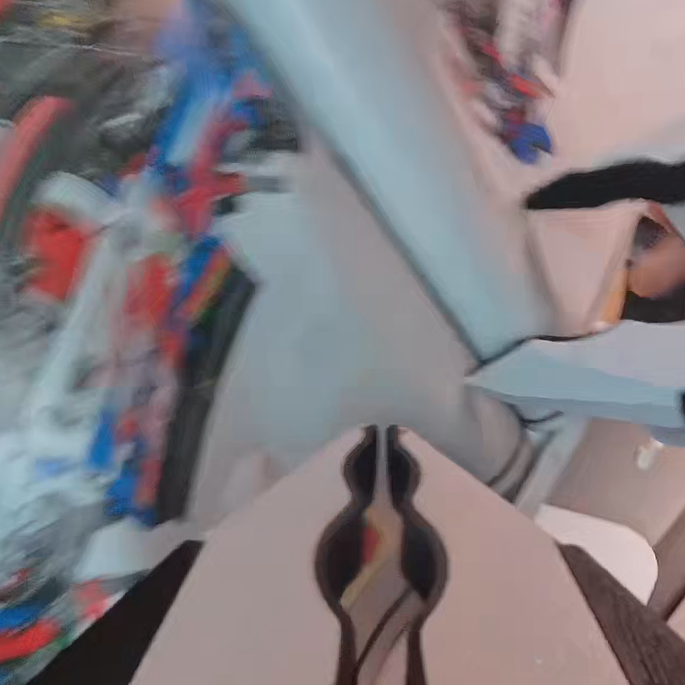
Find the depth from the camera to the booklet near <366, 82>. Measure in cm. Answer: 17.4 cm
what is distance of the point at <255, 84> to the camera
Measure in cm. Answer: 15.4 cm
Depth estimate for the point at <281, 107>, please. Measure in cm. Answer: 15.7 cm
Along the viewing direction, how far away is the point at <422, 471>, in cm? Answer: 11.1 cm
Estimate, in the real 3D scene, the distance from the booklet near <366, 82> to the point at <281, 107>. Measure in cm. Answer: 2.9 cm
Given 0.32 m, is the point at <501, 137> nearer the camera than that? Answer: Yes
